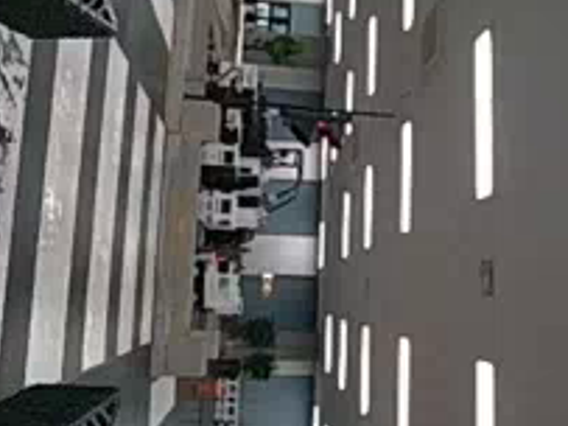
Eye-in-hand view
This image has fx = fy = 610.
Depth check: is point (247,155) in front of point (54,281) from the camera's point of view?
nope
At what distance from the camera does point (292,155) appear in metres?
Its depth is about 12.38 m.
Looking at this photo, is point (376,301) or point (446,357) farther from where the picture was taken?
The farther one is point (376,301).
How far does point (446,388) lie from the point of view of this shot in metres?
About 5.01 m.
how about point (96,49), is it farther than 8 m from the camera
nope
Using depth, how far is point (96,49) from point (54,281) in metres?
Best guess: 1.48 m.
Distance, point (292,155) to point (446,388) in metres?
~7.91 m
